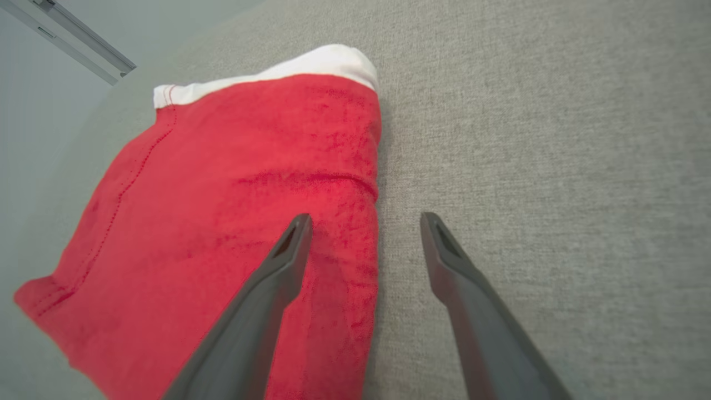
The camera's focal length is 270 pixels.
- Along the optical axis, what's the offset from the spot at pixel [191, 240] to the spot at pixel [138, 93]?
- 8.4 inches
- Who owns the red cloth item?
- I can't tell from the photo who owns it.
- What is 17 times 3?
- It's 51.
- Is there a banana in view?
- No, there isn't.
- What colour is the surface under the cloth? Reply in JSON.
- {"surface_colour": "grey"}
- Given the garment at pixel [221, 211] and the spot at pixel [628, 226], return the one farther from the camera.
- the garment at pixel [221, 211]
- What's the depth to the spot at pixel [250, 41]?
- 10.5 inches
